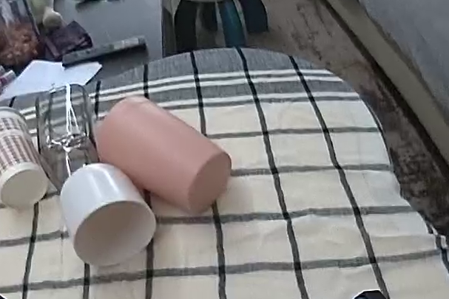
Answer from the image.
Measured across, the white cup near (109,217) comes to 60 mm.
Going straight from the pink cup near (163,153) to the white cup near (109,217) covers 69 mm.
